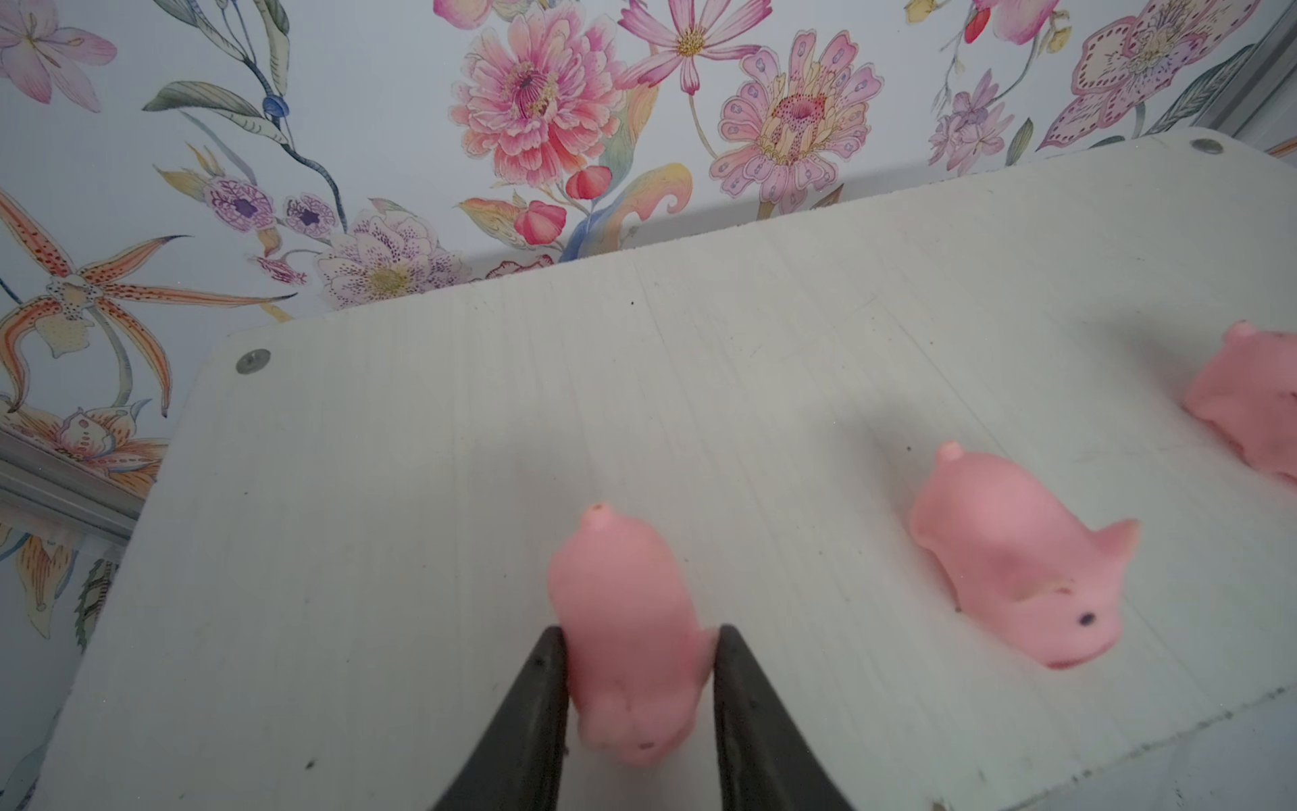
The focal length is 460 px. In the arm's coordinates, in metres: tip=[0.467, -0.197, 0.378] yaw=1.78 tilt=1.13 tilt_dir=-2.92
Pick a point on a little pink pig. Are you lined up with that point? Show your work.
Little pink pig: at (1033, 572)
Spot straight below the gripper: (638, 656)
Offset right in the image ~ 0.086 m
Offset up in the image ~ 0.014 m
Image right, in the arm's axes = (cos(yaw), sin(yaw)) = (cos(1.78), sin(1.78)) = (-0.208, 0.978)
Image up, in the arm's axes = (-sin(yaw), cos(yaw)) = (-0.978, -0.208)
Move = offset right * image right + offset up * image up = 0.086 * (-0.208, 0.978) + 0.014 * (-0.978, -0.208) = (-0.032, 0.081) m
New position = tip + move = (0.467, -0.197) + (-0.032, 0.081) = (0.435, -0.116) m
Distance to move = sqrt((-0.032)**2 + 0.081**2) = 0.087 m
Lined up (within 0.02 m)? 0.087 >= 0.02, so no
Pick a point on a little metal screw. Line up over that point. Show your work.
Little metal screw: at (254, 361)
Spot straight below the gripper: (638, 656)
Offset right in the image ~ -0.150 m
Offset up in the image ~ 0.102 m
Image right, in the arm's axes = (cos(yaw), sin(yaw)) = (cos(1.78), sin(1.78)) = (-0.208, 0.978)
Image up, in the arm's axes = (-sin(yaw), cos(yaw)) = (-0.978, -0.208)
Move = offset right * image right + offset up * image up = -0.150 * (-0.208, 0.978) + 0.102 * (-0.978, -0.208) = (-0.069, -0.168) m
New position = tip + move = (0.467, -0.197) + (-0.069, -0.168) = (0.398, -0.365) m
Distance to move = sqrt((-0.069)**2 + (-0.168)**2) = 0.182 m
Lined up before moving (within 0.02 m)? 0.182 >= 0.02, so no
